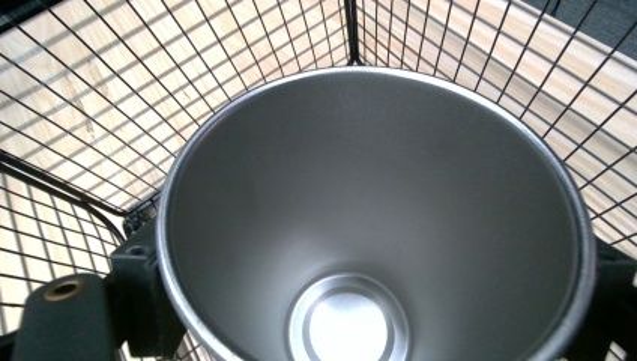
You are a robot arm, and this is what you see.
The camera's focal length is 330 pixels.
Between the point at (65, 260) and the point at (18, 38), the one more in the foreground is the point at (65, 260).
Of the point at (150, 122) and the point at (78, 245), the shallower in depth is the point at (78, 245).
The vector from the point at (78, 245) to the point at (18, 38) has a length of 27.0 centimeters.
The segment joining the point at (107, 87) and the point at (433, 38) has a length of 28.2 centimeters.
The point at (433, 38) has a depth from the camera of 25.6 centimeters.
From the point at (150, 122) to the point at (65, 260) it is 11.7 centimeters.
